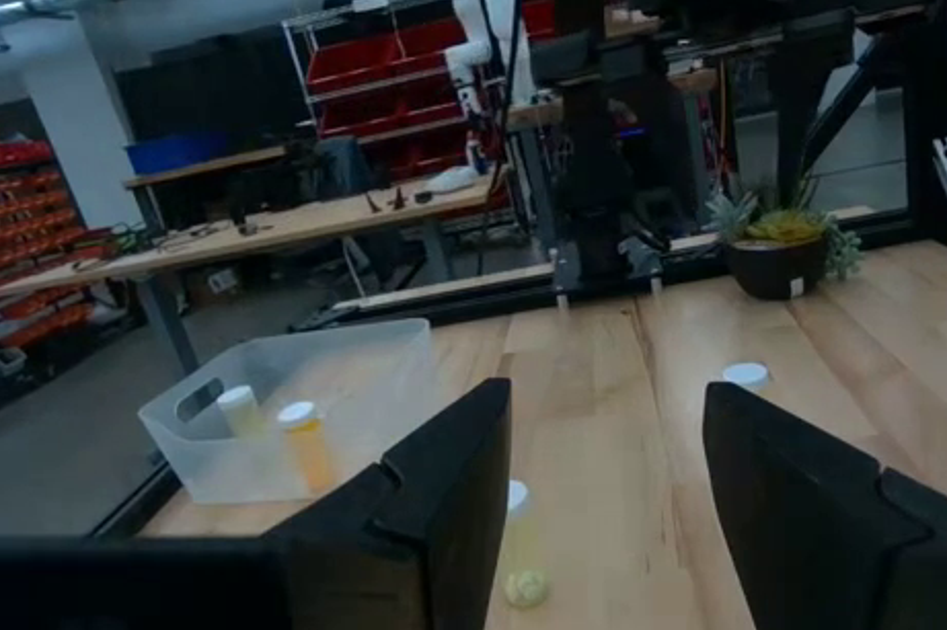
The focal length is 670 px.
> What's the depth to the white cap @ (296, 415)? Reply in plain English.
The camera is separated from the white cap @ (296, 415) by 0.46 m.
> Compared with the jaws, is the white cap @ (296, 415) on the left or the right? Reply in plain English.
With respect to the fingers, the white cap @ (296, 415) is located on the left.
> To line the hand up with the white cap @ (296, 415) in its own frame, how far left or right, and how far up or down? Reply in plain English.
To center the white cap @ (296, 415) on the tool axis, the gripper moves 0.20 m to the left and 0.18 m down.
